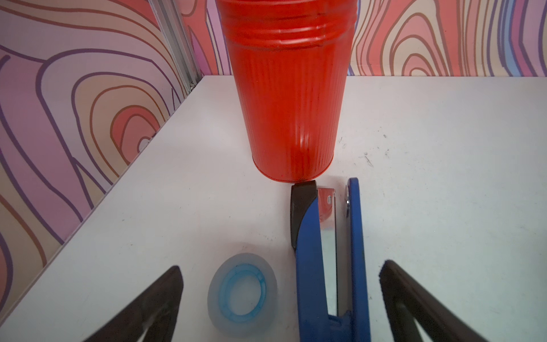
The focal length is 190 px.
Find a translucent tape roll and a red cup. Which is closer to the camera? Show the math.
Translucent tape roll: pixel (242, 298), depth ≈ 14.7 cm
Red cup: pixel (289, 39), depth ≈ 11.8 cm
Comparison: 11.8 < 14.7
Closer: red cup
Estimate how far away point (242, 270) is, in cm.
15.3
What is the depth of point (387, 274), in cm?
8.4
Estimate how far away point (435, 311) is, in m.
0.062
